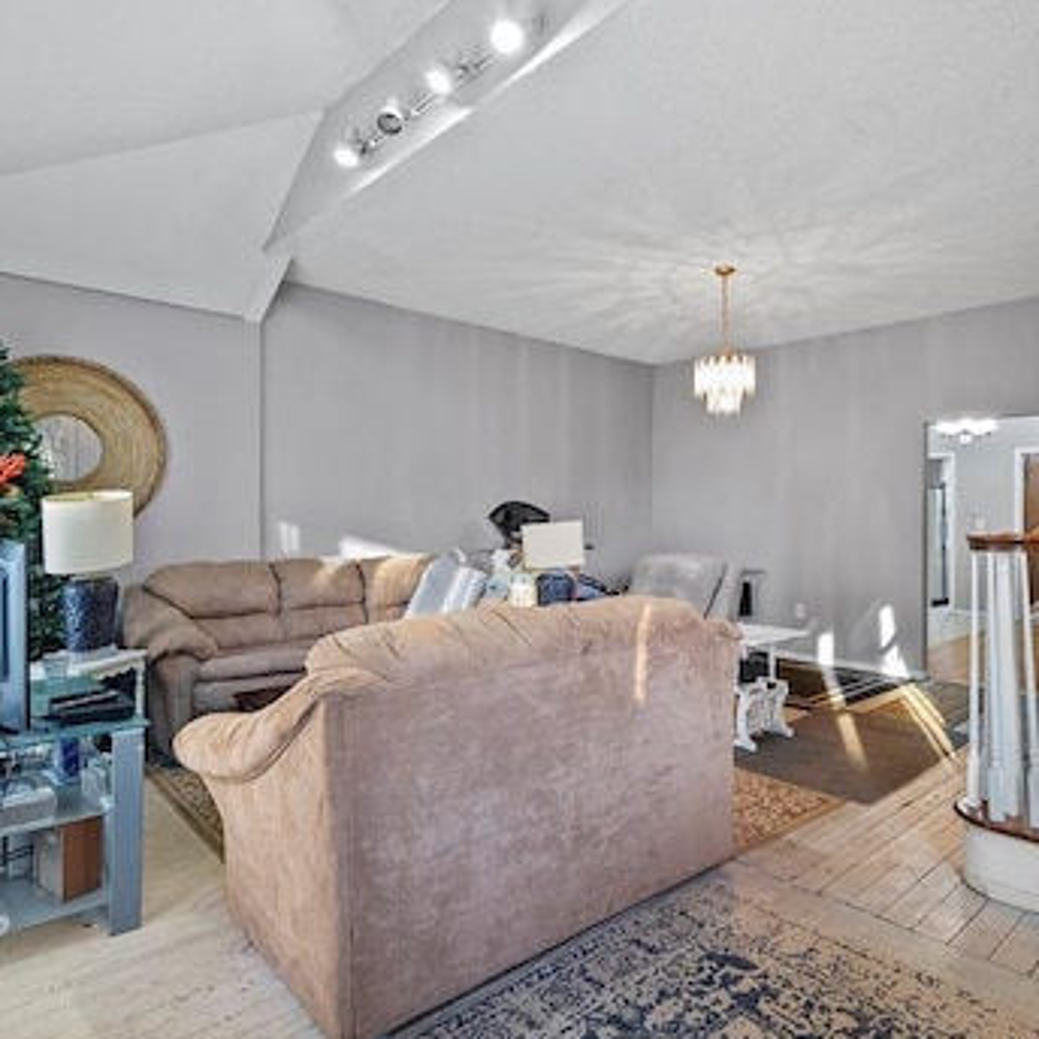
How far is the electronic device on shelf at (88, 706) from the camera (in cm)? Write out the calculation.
Edge pixels: (43, 715), (133, 704)
Actual span ≈ 28.7 cm
Span in pixels = √((133 − 43)² + (715 − 704)²) = 91 px
Focal length ≈ 750 px
Depth = focal length × actual span ÷ span in pixels = 750 × 28.7 ÷ 91 = 236.5 cm
